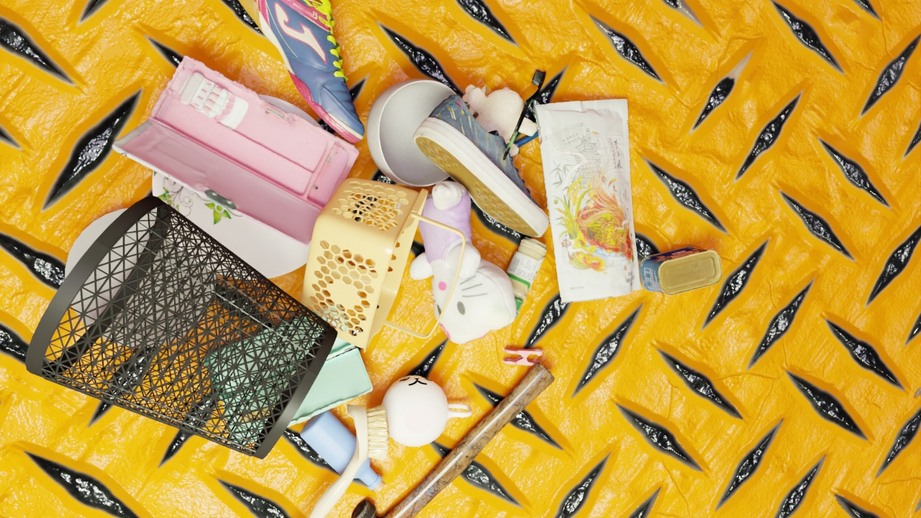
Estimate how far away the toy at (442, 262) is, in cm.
84.9
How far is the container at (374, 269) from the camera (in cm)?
78.5
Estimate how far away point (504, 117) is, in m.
0.84
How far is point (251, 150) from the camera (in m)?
0.74
